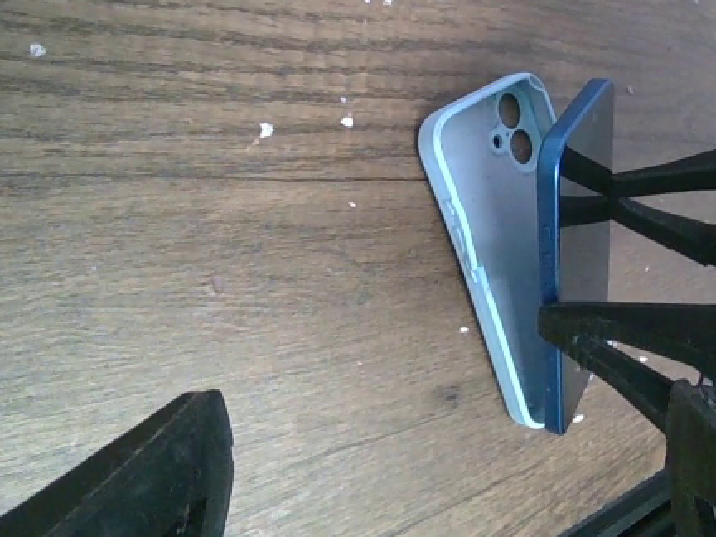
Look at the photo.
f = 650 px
[request] Sighting down the gripper, is the blue-edged phone at column 575, row 251 within 39 millimeters of that line?
[A] No
[B] Yes
[reply] [A]
